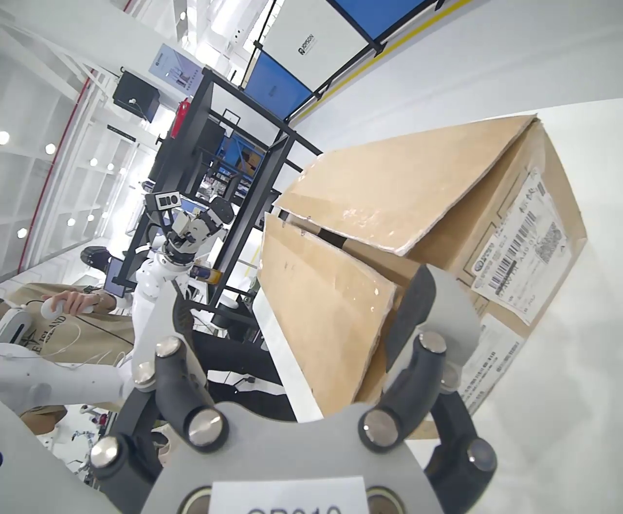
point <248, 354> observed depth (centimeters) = 106.4
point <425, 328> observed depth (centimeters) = 7.8
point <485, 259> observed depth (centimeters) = 14.9
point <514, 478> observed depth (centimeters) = 18.4
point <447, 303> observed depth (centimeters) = 8.0
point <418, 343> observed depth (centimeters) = 7.4
